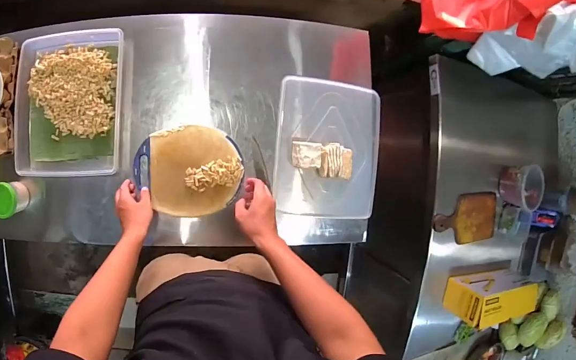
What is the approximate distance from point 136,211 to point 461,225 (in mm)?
904

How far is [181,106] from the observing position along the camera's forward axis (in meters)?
0.75

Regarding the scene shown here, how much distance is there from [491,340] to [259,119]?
4.158 feet

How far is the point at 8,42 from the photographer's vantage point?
1.774 ft

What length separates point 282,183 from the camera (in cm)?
85.5

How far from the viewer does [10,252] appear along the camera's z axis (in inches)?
50.75

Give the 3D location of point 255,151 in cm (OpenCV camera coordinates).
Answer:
(-8.0, -7.1, 81.3)

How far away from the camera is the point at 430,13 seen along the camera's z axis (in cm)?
59.3

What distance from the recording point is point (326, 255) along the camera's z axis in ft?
5.63

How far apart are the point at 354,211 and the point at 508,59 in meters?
0.57

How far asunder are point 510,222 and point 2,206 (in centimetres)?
153.2

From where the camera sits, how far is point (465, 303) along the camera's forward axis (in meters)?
0.85

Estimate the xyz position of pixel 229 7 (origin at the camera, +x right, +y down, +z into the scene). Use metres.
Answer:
(-0.164, -0.547, 0.934)

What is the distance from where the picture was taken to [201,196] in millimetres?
774

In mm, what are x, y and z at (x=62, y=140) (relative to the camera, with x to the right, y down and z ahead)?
(-553, -105, 678)

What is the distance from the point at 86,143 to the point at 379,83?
1063 mm

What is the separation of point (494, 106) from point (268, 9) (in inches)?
36.24

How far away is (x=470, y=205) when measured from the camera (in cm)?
92.6
